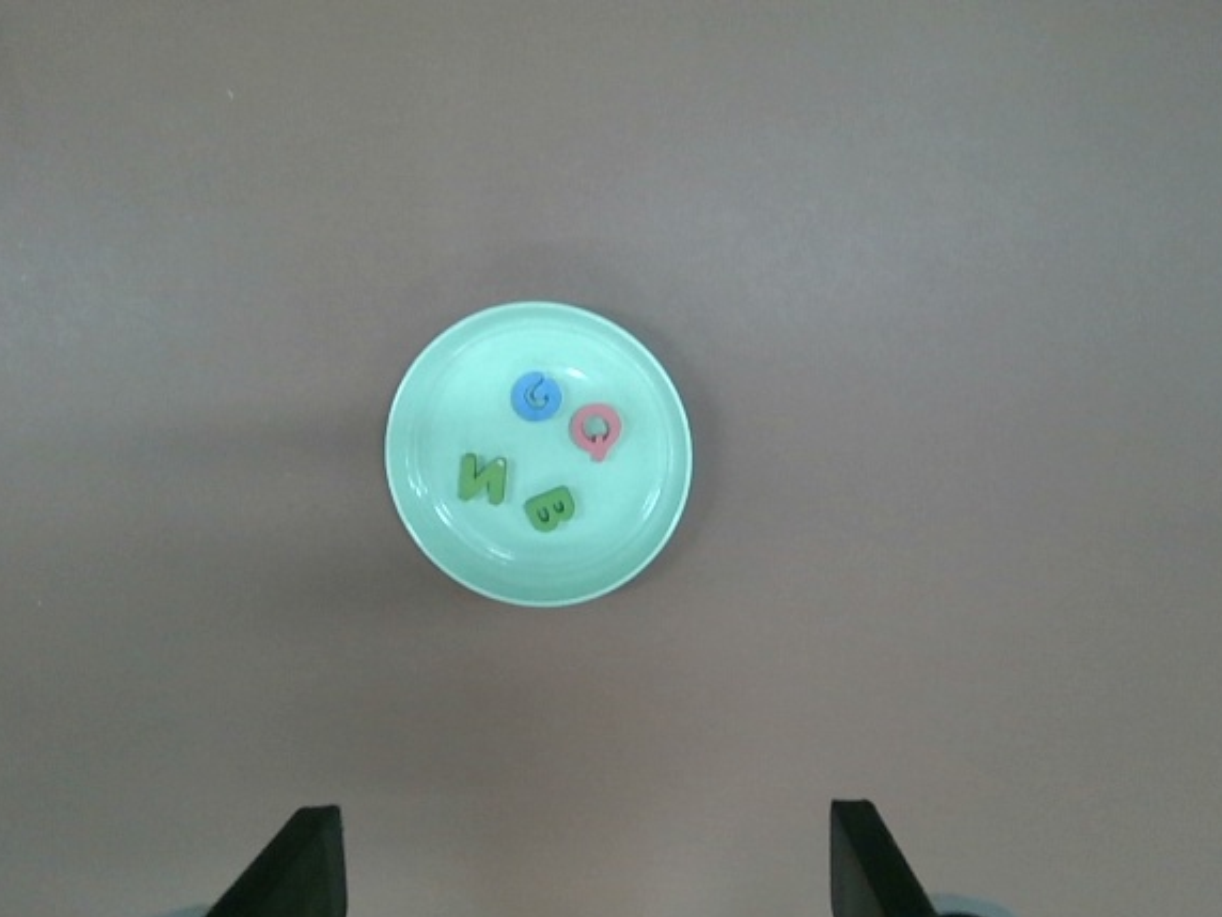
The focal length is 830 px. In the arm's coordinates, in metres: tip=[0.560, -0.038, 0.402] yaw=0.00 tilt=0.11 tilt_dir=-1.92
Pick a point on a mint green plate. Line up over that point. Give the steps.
Mint green plate: pixel (539, 503)
Spot straight below the gripper: (640, 476)
Error right in the picture ≈ -0.068 m
Error up in the picture ≈ -0.017 m
Picture right, in the arm's axes = (cos(yaw), sin(yaw)) = (cos(0.00), sin(0.00)) = (1.000, 0.000)
Picture up, in the arm's axes = (-sin(yaw), cos(yaw)) = (0.000, 1.000)
Move = error right × picture right + error up × picture up = -0.068 × (1.000, 0.000) + (-0.017) × (0.000, 1.000) = (-0.068, -0.017) m
New position = tip + move = (0.560, -0.038) + (-0.068, -0.017) = (0.492, -0.055) m
Length of the move = √((-0.068)² + (-0.017)²) = 0.070 m
Lined up to begin with (within 0.02 m)? 0.070 ≥ 0.02, so no
